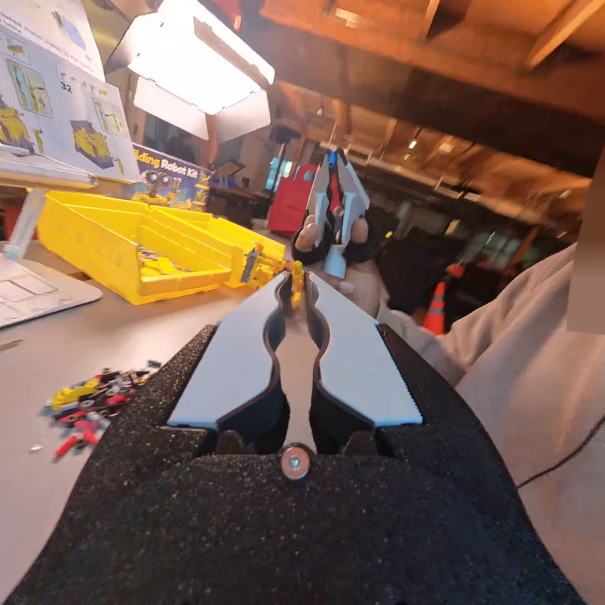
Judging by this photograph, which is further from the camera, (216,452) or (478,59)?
(478,59)

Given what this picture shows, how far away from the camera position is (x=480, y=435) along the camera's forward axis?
6.1 centimetres

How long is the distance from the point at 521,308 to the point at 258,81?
0.601 m

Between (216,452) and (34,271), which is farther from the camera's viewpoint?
(34,271)

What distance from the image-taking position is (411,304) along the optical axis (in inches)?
45.91

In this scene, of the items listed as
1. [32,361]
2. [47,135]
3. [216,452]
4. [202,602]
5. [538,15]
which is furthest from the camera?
[538,15]

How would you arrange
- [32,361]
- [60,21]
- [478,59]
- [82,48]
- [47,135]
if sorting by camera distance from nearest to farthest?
1. [32,361]
2. [47,135]
3. [60,21]
4. [82,48]
5. [478,59]

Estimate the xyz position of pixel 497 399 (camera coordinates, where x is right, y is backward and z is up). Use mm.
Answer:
(195, -254, -97)

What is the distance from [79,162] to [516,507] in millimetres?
475

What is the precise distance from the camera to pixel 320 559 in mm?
40

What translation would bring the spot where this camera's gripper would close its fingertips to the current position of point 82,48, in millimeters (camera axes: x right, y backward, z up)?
(-296, -189, 327)

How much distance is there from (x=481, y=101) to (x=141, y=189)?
4345 mm

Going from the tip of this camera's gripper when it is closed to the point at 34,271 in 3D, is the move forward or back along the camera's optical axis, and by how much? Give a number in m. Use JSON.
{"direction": "forward", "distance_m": 0.227}

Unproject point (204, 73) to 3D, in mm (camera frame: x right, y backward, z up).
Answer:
(-209, -545, 491)

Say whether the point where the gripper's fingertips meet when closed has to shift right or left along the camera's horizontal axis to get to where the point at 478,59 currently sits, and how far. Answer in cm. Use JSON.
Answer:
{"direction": "right", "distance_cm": 206.3}

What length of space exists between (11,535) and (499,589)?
247mm

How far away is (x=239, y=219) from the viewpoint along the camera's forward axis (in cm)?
108.2

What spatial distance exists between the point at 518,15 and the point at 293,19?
8.177 feet

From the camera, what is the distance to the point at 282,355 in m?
0.413

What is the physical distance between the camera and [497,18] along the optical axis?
2734 millimetres

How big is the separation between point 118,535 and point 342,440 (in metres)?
0.052

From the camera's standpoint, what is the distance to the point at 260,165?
4906 mm

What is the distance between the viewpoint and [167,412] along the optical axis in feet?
0.215

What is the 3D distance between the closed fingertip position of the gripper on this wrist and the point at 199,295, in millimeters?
405

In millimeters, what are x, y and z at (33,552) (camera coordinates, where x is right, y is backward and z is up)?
(-154, -146, -143)

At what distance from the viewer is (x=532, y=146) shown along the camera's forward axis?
10.648ft

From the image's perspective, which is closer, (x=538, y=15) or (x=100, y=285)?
(x=100, y=285)
